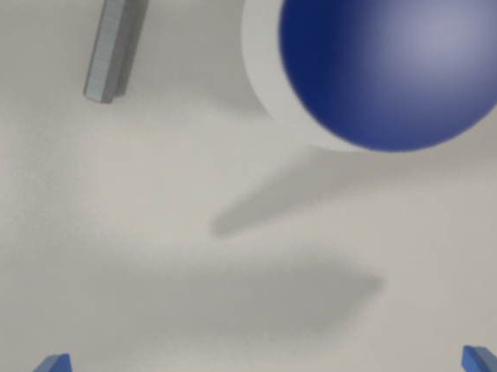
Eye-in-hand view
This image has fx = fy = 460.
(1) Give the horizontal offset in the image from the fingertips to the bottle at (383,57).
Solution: 0.5 inches right
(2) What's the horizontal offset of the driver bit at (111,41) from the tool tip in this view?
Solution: 1.8 inches left
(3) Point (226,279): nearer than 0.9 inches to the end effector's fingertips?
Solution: Nope
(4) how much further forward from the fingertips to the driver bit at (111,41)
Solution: Approx. 1.6 inches
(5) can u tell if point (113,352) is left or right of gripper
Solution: Left
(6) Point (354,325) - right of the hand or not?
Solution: Yep
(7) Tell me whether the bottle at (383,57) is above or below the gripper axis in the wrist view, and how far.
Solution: 3.1 inches up
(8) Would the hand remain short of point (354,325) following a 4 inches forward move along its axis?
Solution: Nope
